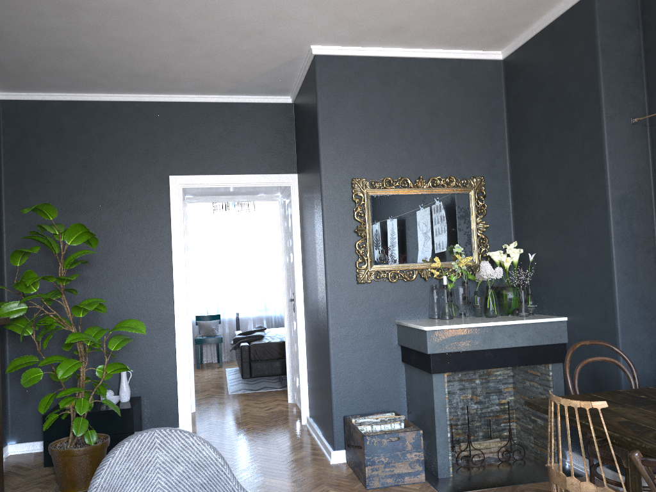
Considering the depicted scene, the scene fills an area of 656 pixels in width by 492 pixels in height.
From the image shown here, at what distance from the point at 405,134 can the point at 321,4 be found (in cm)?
117

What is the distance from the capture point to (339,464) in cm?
399

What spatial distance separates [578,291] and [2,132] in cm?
466

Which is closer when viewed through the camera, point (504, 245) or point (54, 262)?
point (504, 245)

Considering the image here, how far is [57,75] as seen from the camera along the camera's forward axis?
14.6 ft

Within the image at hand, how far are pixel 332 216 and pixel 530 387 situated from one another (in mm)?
1871

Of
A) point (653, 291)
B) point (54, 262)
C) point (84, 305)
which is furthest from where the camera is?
point (54, 262)

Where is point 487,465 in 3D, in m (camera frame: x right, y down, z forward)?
(1.07, 1.41, 3.80)

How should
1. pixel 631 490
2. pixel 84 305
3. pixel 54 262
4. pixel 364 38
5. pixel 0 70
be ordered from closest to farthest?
1. pixel 631 490
2. pixel 84 305
3. pixel 364 38
4. pixel 0 70
5. pixel 54 262

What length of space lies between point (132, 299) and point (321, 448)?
80.8 inches

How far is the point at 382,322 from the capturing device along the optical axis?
4.16 m

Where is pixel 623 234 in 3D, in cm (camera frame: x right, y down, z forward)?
(174, -12, 333)

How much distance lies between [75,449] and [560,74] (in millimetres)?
3961

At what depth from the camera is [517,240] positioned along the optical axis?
4.35m

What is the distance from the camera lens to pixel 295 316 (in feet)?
19.4

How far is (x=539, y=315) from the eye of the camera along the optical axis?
4018mm

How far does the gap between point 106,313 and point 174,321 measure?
0.57 meters

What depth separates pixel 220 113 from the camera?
5.14 metres

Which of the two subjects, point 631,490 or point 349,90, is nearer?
point 631,490

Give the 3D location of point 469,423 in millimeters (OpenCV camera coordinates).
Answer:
(1046, 1250, 4207)

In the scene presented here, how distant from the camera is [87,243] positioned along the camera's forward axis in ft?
13.4

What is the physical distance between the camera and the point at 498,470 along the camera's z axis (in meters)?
3.70

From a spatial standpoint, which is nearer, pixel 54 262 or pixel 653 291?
pixel 653 291
